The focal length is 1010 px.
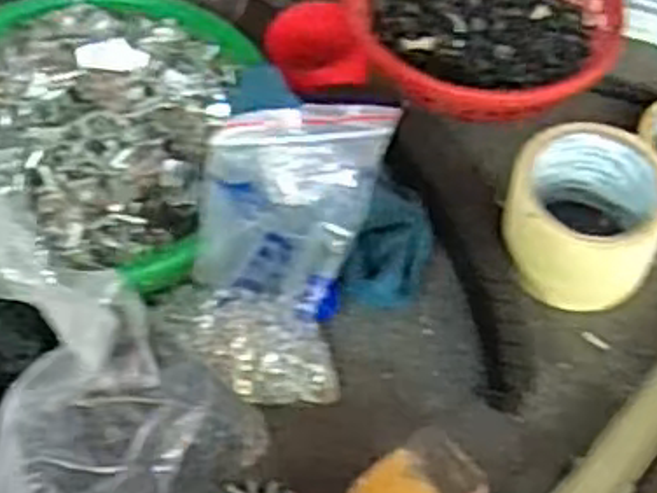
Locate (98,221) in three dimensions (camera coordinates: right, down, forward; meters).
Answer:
(-0.131, -0.014, 0.585)

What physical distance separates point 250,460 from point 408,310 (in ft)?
0.477

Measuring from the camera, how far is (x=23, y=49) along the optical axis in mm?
663

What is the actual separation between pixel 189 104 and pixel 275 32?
0.355 ft

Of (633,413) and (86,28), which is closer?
(633,413)

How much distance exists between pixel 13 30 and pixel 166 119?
0.424 feet

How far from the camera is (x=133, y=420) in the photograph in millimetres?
500

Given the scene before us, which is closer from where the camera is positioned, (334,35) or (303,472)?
(303,472)

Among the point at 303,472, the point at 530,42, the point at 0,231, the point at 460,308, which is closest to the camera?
the point at 0,231

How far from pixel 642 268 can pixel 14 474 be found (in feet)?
1.302

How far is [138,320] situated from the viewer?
1.700 feet

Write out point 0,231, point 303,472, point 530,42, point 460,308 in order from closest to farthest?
point 0,231
point 303,472
point 460,308
point 530,42

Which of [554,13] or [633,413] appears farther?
[554,13]

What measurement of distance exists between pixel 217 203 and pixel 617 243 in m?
0.251

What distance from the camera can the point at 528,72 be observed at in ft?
2.310

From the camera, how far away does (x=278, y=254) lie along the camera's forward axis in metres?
0.585

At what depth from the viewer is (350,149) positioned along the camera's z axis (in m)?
0.576

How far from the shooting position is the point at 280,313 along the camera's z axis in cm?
61.5

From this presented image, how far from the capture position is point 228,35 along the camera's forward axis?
685 mm

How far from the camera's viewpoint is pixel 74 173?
0.606 metres

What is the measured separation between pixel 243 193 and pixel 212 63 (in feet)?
0.549

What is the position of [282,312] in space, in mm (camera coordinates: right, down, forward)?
(-28, 40, 615)

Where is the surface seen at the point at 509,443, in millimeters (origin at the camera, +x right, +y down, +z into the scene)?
(108, 118, 599)
